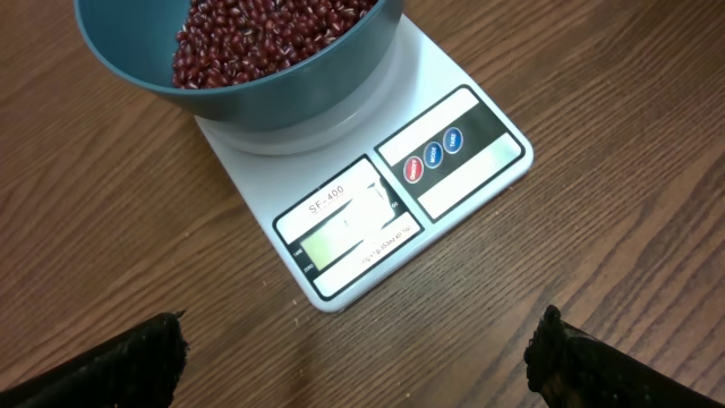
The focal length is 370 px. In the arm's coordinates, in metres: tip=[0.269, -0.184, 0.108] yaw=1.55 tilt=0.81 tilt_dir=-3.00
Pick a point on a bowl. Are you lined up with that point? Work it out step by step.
Bowl: at (296, 91)
Where the gripper would land, going straight down: (394, 336)
Gap right in the image ≈ -0.034 m
Gap up in the image ≈ 0.099 m
Image right, in the arm's axes = (cos(yaw), sin(yaw)) = (cos(1.55), sin(1.55)) = (0.021, 1.000)
Image up, in the arm's axes = (-sin(yaw), cos(yaw)) = (-1.000, 0.021)
Move = gap right * image right + gap up * image up = -0.034 * (0.021, 1.000) + 0.099 * (-1.000, 0.021) = (-0.100, -0.032) m
New position = tip + move = (0.269, -0.184) + (-0.100, -0.032) = (0.169, -0.216) m
Distance to move = sqrt((-0.100)^2 + (-0.032)^2) = 0.105 m
Lined up (within 0.02 m)? 0.105 >= 0.02, so no
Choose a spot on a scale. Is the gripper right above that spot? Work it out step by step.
Scale: at (453, 170)
Where the gripper would land, going straight down: (394, 336)
Gap right in the image ≈ 0.036 m
Gap up in the image ≈ 0.089 m
Image right, in the arm's axes = (cos(yaw), sin(yaw)) = (cos(1.55), sin(1.55)) = (0.021, 1.000)
Image up, in the arm's axes = (-sin(yaw), cos(yaw)) = (-1.000, 0.021)
Move = gap right * image right + gap up * image up = 0.036 * (0.021, 1.000) + 0.089 * (-1.000, 0.021) = (-0.088, 0.038) m
New position = tip + move = (0.269, -0.184) + (-0.088, 0.038) = (0.181, -0.146) m
Distance to move = sqrt((-0.088)^2 + 0.038^2) = 0.096 m
Lined up (within 0.02 m)? 0.096 >= 0.02, so no
